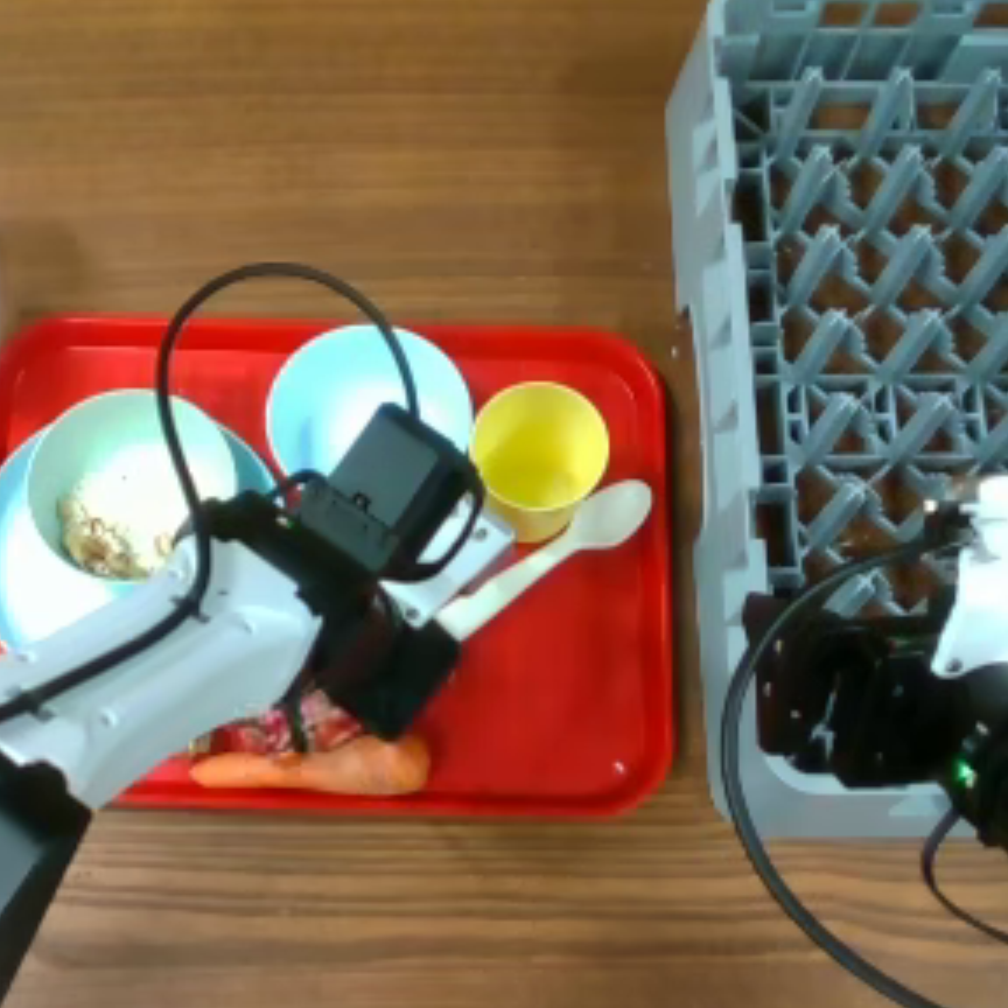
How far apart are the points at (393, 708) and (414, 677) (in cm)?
1.9
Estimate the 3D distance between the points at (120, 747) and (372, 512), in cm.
22.3
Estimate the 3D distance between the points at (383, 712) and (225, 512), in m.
0.201
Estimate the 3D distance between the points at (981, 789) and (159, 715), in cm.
30.9
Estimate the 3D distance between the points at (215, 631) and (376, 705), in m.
0.246
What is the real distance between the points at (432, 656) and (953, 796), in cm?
27.2
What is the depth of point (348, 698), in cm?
81.3
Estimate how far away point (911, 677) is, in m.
0.632
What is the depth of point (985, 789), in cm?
59.8
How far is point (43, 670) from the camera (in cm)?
51.4
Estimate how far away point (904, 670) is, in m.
0.629
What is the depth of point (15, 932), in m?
0.460
